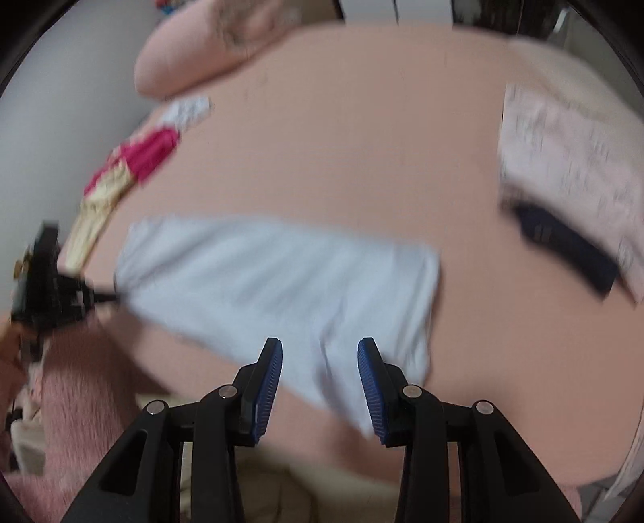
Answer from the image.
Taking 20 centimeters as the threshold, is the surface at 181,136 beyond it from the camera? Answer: Yes
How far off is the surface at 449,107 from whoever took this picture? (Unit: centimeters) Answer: 21.9
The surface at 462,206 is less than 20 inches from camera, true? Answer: Yes
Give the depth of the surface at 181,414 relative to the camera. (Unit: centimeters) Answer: 6.6
